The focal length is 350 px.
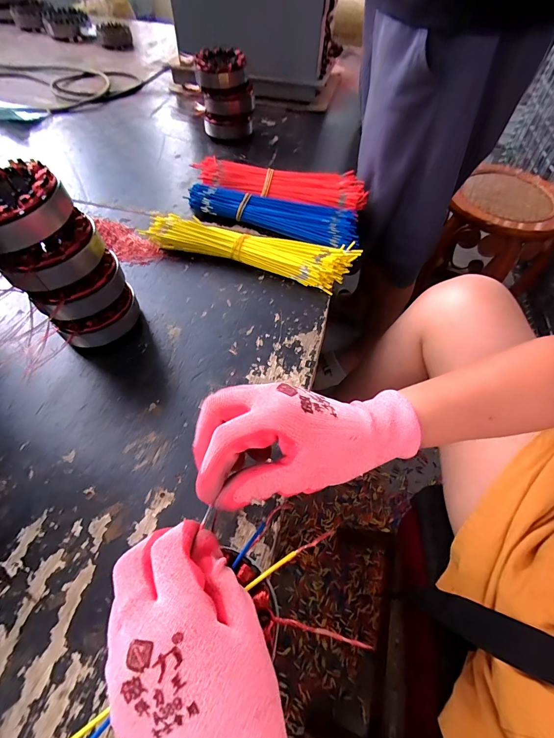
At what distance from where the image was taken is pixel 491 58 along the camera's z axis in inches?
15.61

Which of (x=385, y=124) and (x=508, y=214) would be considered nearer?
(x=385, y=124)

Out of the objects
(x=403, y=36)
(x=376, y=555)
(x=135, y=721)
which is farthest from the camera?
(x=376, y=555)

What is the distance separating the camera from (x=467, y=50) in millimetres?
381

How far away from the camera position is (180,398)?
0.346 m

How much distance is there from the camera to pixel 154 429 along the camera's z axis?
1.066 ft

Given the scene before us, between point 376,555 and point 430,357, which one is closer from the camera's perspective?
point 430,357

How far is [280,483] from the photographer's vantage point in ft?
0.719

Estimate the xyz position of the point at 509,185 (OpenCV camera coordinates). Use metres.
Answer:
(0.619, -0.487, 0.922)

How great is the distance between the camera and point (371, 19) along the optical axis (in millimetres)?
471

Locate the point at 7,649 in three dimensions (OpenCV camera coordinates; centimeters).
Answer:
(-18.2, 18.9, 23.4)

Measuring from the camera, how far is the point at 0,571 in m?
0.259

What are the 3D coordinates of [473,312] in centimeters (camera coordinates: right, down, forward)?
(23.7, -6.8, 41.8)

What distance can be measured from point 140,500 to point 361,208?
0.488 metres

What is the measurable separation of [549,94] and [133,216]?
1372 millimetres

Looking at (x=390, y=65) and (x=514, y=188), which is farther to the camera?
(x=514, y=188)

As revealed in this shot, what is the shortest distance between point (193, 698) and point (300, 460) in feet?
0.397

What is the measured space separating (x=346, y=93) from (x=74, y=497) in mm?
931

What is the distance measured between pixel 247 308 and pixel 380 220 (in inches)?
11.16

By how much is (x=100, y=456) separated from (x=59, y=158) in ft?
1.908

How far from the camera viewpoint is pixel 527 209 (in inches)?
34.36

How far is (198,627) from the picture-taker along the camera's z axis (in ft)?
0.545

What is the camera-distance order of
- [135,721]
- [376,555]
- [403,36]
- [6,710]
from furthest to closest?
[376,555] > [403,36] > [6,710] > [135,721]
